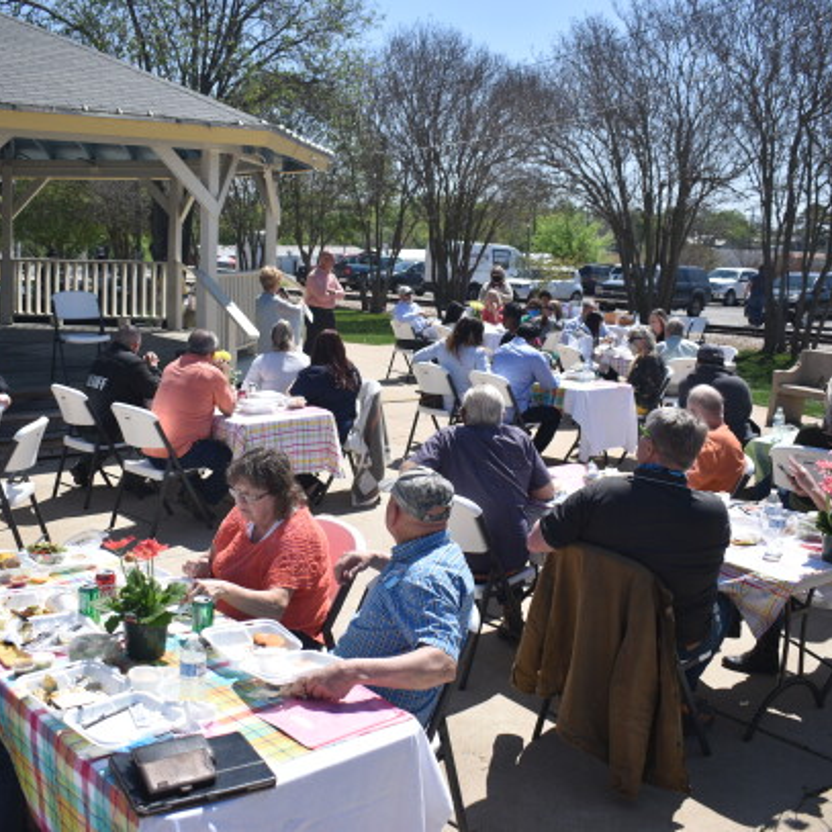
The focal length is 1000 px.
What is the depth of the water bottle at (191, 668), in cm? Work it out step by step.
Edge pixels: (193, 633), (190, 702)
Real span ≈ 17.7 cm
Apparent span = √((193 - 190)² + (702 - 633)²) = 69 px
Distance = focal length · real span / apparent span = 1000 · 17.7 / 69 = 256.5 cm
